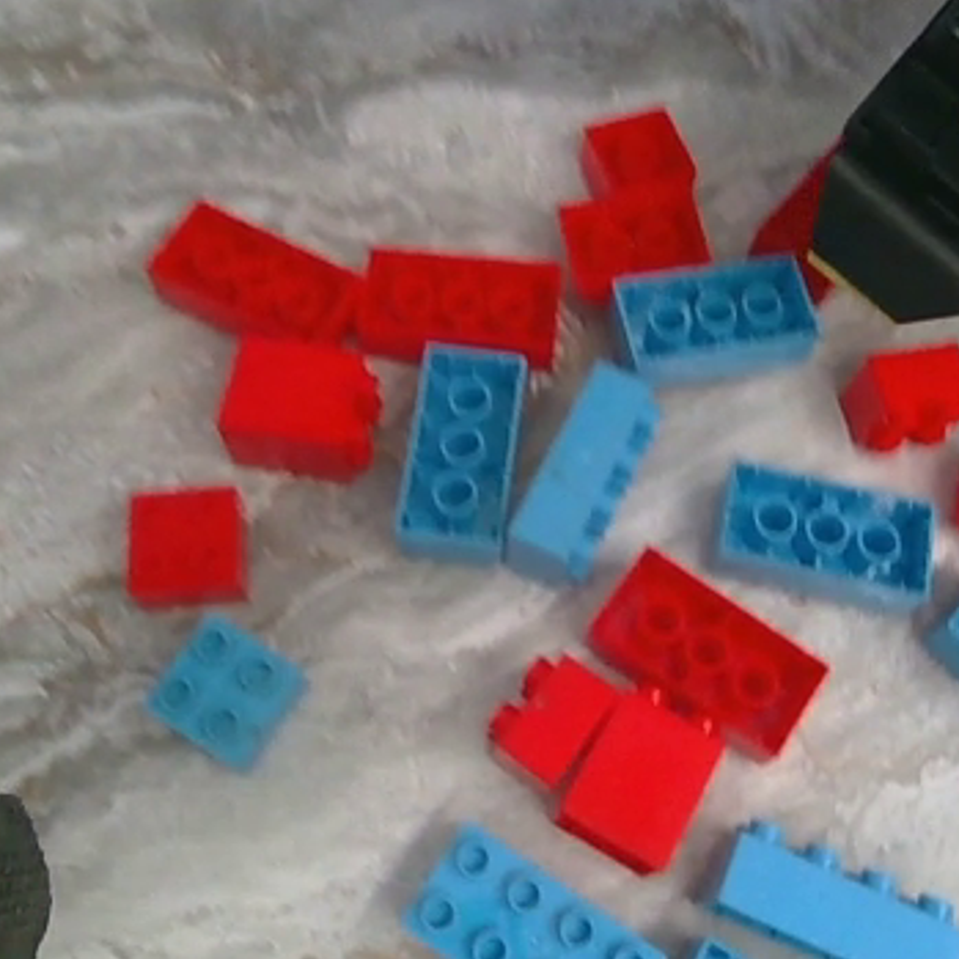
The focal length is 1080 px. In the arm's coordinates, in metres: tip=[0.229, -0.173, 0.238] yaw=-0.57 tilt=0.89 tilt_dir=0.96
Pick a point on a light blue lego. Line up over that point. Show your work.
Light blue lego: pixel (487, 910)
Spot straight below the gripper: (520, 944)
Gap right in the picture ≈ -0.008 m
Gap up in the picture ≈ 0.008 m
Picture right, in the arm's axes = (cos(yaw), sin(yaw)) = (cos(-0.57), sin(-0.57)) = (0.842, -0.540)
Picture up, in the arm's axes = (-sin(yaw), cos(yaw)) = (0.540, 0.842)
Move = gap right × picture right + gap up × picture up = -0.008 × (0.842, -0.540) + 0.008 × (0.540, 0.842) = (-0.002, 0.011) m
New position = tip + move = (0.229, -0.173) + (-0.002, 0.011) = (0.227, -0.162) m
Distance to move = √((-0.002)² + 0.011²) = 0.011 m
Lined up already (within 0.02 m)? 0.011 < 0.02, so yes
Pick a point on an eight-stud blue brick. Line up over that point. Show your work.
Eight-stud blue brick: pixel (806, 534)
Spot straight below the gripper: (520, 944)
Gap right in the picture ≈ 0.085 m
Gap up in the picture ≈ 0.112 m
Picture right, in the arm's axes = (cos(yaw), sin(yaw)) = (cos(-0.57), sin(-0.57)) = (0.842, -0.540)
Picture up, in the arm's axes = (-sin(yaw), cos(yaw)) = (0.540, 0.842)
Move = gap right × picture right + gap up × picture up = 0.085 × (0.842, -0.540) + 0.112 × (0.540, 0.842) = (0.132, 0.048) m
New position = tip + move = (0.229, -0.173) + (0.132, 0.048) = (0.361, -0.125) m
Distance to move = √(0.132² + 0.048²) = 0.140 m
Lined up already (within 0.02 m)? 0.140 ≥ 0.02, so no
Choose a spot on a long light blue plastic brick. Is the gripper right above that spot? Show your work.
Long light blue plastic brick: pixel (452, 512)
Spot straight below the gripper: (520, 944)
Gap right in the picture ≈ -0.021 m
Gap up in the picture ≈ 0.117 m
Picture right, in the arm's axes = (cos(yaw), sin(yaw)) = (cos(-0.57), sin(-0.57)) = (0.842, -0.540)
Picture up, in the arm's axes = (-sin(yaw), cos(yaw)) = (0.540, 0.842)
Move = gap right × picture right + gap up × picture up = -0.021 × (0.842, -0.540) + 0.117 × (0.540, 0.842) = (0.045, 0.110) m
New position = tip + move = (0.229, -0.173) + (0.045, 0.110) = (0.274, -0.063) m
Distance to move = √(0.045² + 0.110²) = 0.119 m
Lined up (within 0.02 m)? 0.119 ≥ 0.02, so no
